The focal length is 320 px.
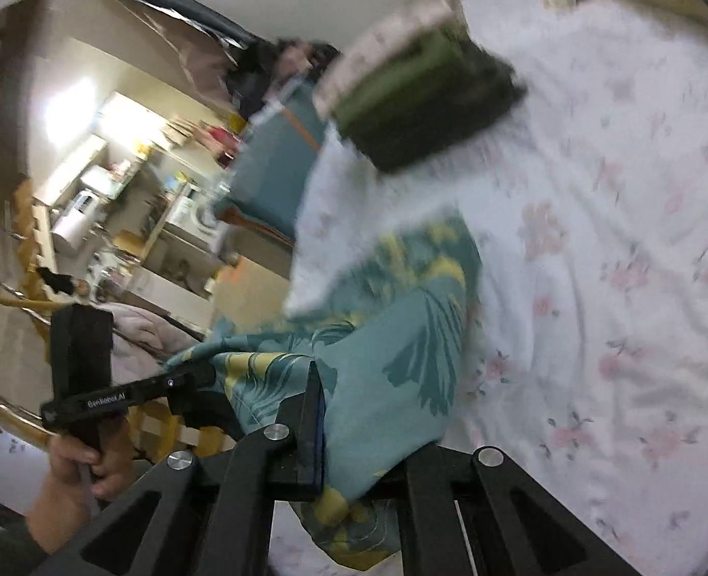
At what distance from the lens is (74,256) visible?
2.078m

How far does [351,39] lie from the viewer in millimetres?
1227

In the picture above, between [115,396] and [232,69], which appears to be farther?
[232,69]

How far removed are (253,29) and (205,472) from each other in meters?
1.823

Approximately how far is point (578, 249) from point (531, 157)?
15.8cm

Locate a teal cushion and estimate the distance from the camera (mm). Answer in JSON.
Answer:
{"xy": [276, 155], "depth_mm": 745}

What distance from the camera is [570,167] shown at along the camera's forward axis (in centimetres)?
28.6

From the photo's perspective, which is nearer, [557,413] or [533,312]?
[557,413]

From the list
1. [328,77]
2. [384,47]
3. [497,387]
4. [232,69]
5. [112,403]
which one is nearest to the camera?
[112,403]

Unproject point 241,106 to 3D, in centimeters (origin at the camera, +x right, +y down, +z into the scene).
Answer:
(-42.0, -69.9, 100.7)

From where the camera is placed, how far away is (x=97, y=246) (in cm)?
224.8

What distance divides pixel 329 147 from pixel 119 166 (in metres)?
2.903

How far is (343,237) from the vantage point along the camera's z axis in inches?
23.05

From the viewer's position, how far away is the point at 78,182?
2.079 meters

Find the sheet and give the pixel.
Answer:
[603,215]

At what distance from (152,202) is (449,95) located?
11.051 ft

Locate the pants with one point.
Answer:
[398, 338]

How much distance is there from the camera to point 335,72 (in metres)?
0.518

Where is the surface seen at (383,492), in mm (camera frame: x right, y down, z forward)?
(9, 54, 71)

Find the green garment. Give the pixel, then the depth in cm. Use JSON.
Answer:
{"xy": [423, 103], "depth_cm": 42.4}

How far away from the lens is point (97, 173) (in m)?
2.215
